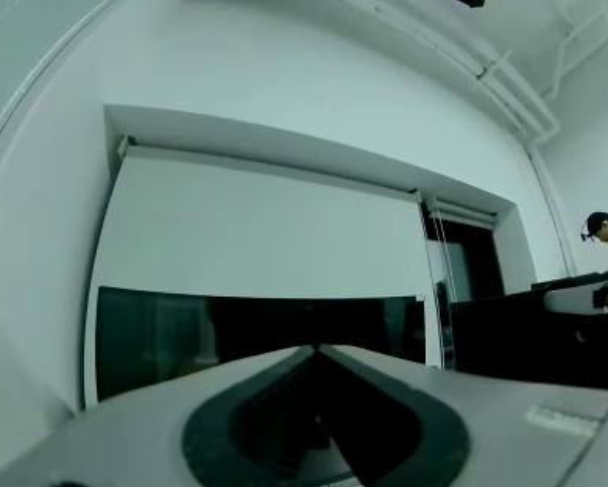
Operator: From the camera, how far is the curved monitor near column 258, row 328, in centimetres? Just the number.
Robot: 36.0
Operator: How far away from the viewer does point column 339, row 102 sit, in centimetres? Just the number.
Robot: 88.2
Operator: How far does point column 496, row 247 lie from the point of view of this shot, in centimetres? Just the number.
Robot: 136.1
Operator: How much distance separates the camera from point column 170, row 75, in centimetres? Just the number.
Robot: 64.8
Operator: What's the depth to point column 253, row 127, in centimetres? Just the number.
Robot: 70.9
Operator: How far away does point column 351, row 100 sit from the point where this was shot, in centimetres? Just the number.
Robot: 91.3
